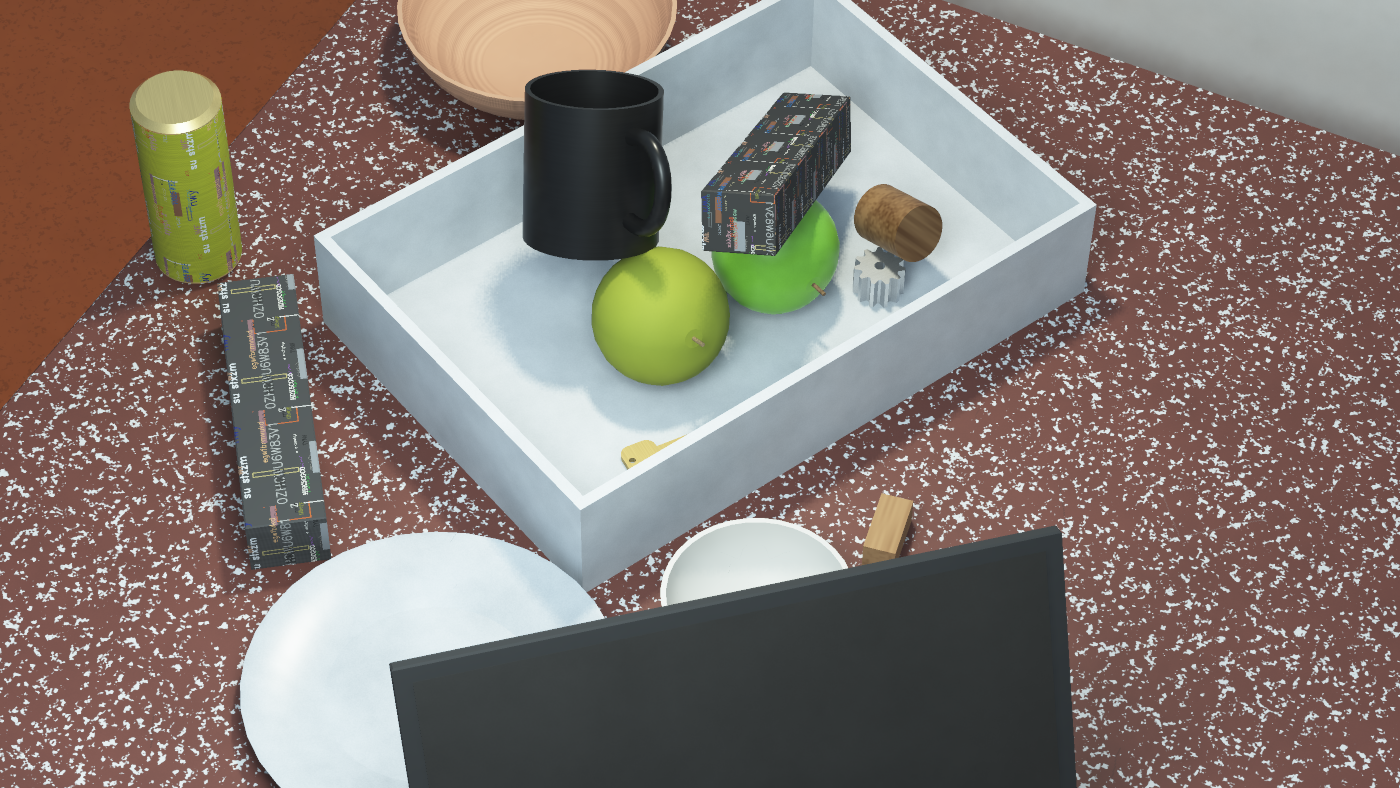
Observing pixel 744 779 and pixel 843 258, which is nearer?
pixel 744 779

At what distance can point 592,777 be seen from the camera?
1556mm

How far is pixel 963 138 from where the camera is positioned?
6.427ft

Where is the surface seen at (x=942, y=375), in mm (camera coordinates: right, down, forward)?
(144, -11, 1896)

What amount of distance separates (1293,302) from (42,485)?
29.63 inches

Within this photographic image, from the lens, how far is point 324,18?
10.877 feet

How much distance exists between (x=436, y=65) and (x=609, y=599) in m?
0.428

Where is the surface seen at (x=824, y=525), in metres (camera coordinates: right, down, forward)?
(0.071, 0.075, 1.821)

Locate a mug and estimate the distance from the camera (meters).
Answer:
(594, 165), 1.813 meters

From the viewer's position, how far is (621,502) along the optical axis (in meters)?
1.753

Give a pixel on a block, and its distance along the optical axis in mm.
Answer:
[887,529], 1797 mm

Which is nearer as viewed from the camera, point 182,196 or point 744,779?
point 744,779

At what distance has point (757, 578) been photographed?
1785mm

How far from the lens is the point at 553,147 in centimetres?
181.6

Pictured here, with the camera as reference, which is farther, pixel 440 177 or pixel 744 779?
pixel 440 177

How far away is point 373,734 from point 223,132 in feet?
1.256

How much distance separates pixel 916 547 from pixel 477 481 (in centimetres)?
25.4

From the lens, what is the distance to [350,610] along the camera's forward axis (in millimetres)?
1767

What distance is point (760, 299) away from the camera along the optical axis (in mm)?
1885
